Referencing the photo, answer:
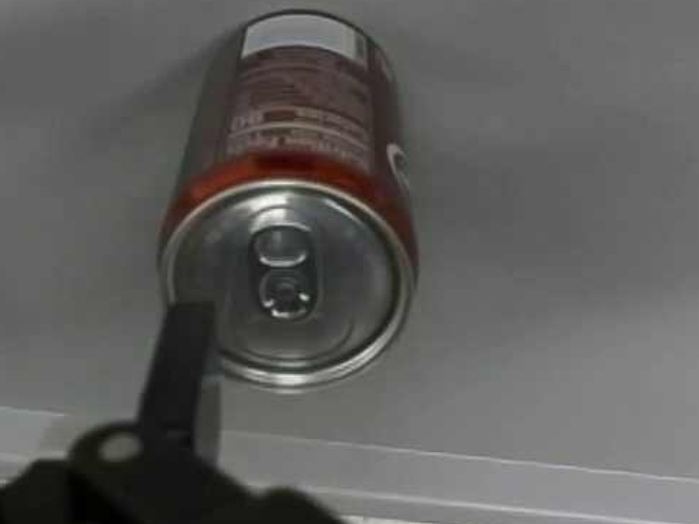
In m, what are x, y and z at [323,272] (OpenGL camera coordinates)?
(-0.006, -0.002, -0.219)

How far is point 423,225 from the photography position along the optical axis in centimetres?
33.6

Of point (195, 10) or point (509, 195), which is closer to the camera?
point (195, 10)

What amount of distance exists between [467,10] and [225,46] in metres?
0.070

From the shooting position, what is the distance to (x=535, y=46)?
0.996 feet

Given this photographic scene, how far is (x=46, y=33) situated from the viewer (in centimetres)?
30.0

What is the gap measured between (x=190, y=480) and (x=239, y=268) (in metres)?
0.114

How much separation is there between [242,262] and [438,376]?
0.542 ft

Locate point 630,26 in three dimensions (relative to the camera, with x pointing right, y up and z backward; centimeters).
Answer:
(8.0, 6.7, -30.1)

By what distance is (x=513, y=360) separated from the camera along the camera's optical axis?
36.5 centimetres

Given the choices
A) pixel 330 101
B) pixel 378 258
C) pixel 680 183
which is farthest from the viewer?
pixel 680 183

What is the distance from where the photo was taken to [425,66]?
1.006ft

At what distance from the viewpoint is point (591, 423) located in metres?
0.380

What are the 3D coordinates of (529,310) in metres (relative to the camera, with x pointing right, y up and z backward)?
(0.060, -0.016, -0.354)

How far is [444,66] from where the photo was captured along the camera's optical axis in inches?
12.07

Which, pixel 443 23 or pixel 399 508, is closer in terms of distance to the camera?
pixel 443 23

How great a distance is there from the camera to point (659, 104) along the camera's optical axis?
1.031 feet

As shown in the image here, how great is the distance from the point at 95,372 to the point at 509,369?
0.144 m

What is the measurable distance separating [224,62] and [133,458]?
18.9 centimetres

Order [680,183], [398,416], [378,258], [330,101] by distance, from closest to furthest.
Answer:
[378,258], [330,101], [680,183], [398,416]

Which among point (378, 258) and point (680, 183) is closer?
point (378, 258)

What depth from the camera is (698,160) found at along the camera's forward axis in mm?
324

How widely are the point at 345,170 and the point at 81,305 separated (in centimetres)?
16.6
